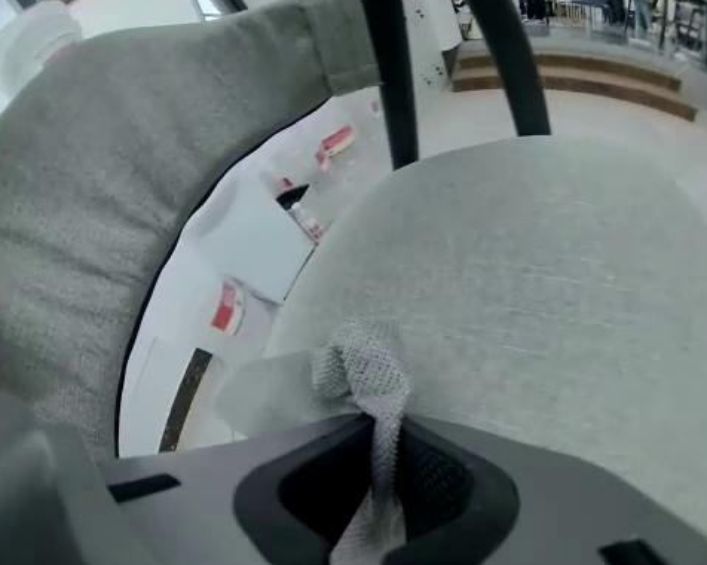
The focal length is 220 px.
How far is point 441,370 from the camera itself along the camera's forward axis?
0.340 feet

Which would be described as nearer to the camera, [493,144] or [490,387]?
[490,387]

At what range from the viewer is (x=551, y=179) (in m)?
0.126

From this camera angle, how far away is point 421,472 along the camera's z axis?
6.7 centimetres

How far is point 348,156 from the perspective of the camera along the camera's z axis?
3.769 ft

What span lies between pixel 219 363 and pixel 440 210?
45.48 inches

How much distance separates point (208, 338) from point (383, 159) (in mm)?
1158

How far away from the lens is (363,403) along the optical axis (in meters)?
0.093

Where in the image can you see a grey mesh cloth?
(363,365)

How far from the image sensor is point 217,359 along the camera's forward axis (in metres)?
0.992

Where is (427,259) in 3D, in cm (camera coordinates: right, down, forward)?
(5.0, -1.6, 14.9)

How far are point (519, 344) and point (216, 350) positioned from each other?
889 millimetres

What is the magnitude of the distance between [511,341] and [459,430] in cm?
5.1

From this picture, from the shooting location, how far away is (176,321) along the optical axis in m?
0.613

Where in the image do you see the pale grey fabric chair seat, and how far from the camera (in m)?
[569,293], 0.085 m

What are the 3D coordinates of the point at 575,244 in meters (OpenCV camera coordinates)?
(0.128, -0.026, 0.095)

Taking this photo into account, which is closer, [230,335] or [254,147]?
[254,147]

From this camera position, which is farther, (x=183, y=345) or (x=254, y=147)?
(x=183, y=345)

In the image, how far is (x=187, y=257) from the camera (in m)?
0.631
